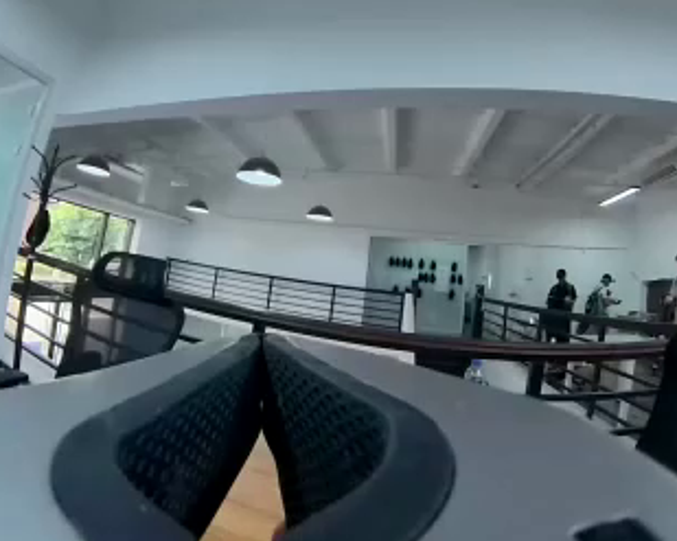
Prompt: Kindly provide the distance between the surface at 476,125 and the surface at 1,139.
Response: around 19.0 ft

Prompt: Report the depth value at the surface at 5,9.
Response: around 3.9 ft

Prompt: Does the camera see the surface at 476,125 from a shorter distance than the surface at 537,101? Return a boolean.
Response: false

Prompt: which one closer to camera, the surface at 104,283 or the surface at 362,79?
Response: the surface at 104,283

Prompt: What's the camera's distance to the surface at 1,139?
Response: around 5.6 ft

Prompt: From the camera, how far is the surface at 73,97?
Response: around 6.3 ft

